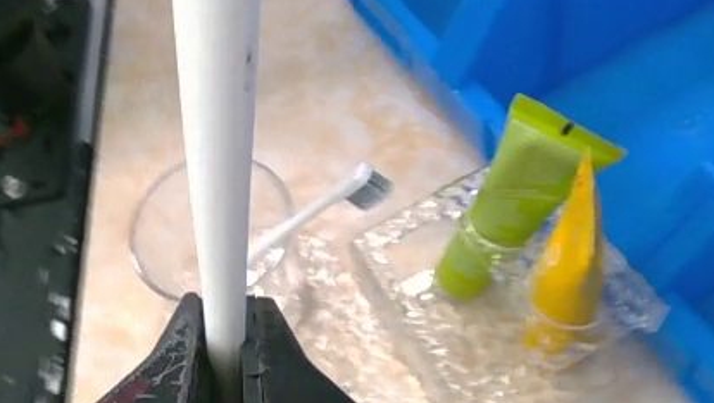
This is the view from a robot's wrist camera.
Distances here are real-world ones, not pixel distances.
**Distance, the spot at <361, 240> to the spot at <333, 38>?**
Around 173 mm, point to point.

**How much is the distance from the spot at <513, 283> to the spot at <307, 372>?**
Estimated: 263 mm.

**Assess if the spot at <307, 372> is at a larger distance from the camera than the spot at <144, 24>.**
No.

